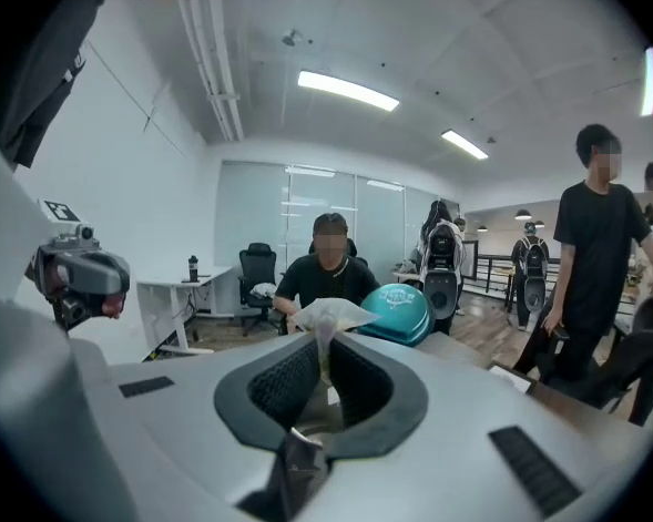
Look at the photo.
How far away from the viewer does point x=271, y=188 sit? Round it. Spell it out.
eight feet
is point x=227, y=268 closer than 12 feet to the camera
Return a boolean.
true
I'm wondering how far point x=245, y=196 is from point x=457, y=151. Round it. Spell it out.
sixteen feet
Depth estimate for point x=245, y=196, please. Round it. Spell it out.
eight feet
